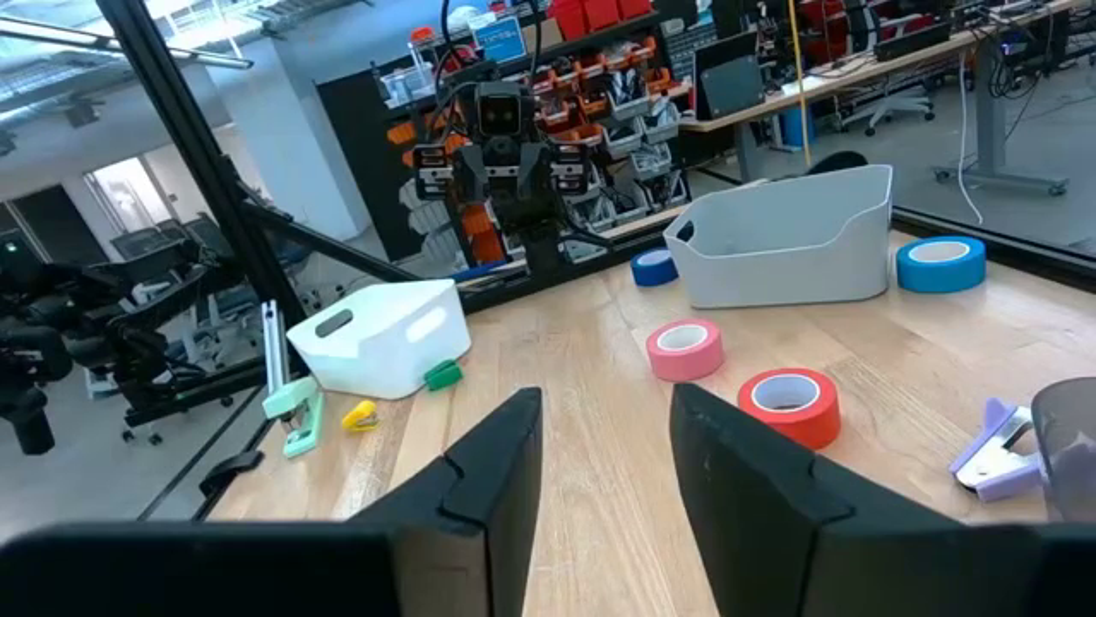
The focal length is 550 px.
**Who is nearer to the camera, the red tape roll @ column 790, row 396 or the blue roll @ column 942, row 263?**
the red tape roll

